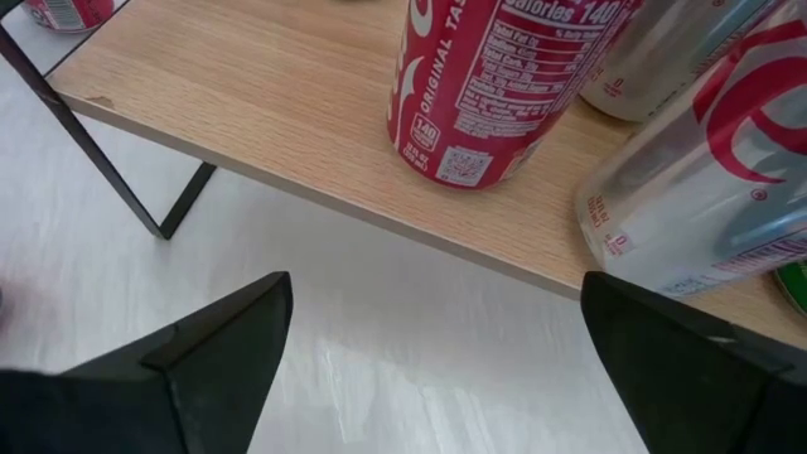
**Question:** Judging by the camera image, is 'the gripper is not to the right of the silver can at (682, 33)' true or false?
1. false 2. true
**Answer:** 2.

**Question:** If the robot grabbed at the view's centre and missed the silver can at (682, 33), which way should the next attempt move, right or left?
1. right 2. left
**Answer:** 1.

